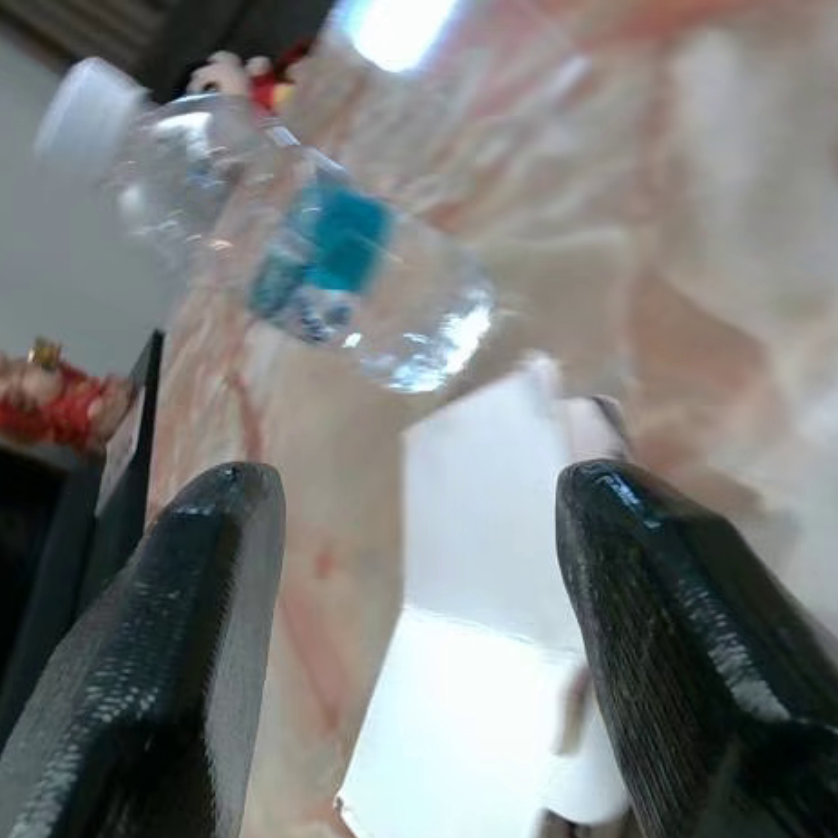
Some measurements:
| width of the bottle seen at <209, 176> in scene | 0.05 m |
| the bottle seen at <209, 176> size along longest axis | 0.14 m |
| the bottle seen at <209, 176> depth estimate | 0.20 m |
